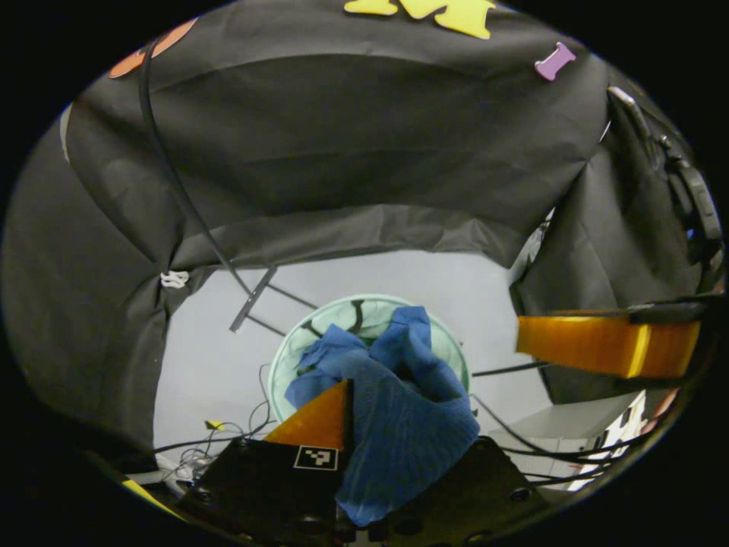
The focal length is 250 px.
How far is the grey floor near 411,276 to the surface at 543,295? Report lengths in centimeters. Format: JSON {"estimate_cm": 60.9}
Measure the straight-line distance from the round pale green laundry hamper near 335,313 to the surface at 329,208. Report lengths in centimeters. Format: JSON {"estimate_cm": 48.7}
Distance of the grey floor near 411,276 from the lens? Report lengths in centimeters. Format: JSON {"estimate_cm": 100.1}
